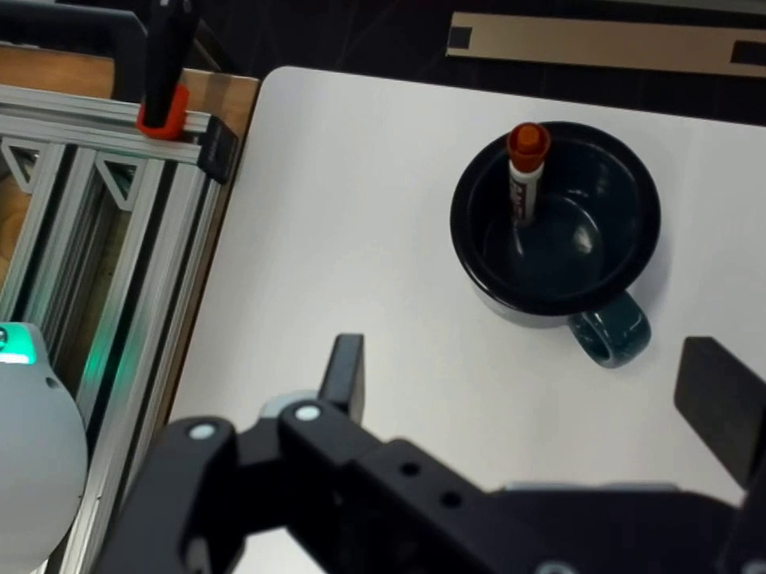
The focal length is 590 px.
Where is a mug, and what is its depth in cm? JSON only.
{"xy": [552, 269], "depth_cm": 37.2}
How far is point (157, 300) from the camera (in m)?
0.38
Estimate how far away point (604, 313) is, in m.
0.29
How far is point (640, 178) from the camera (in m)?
0.29
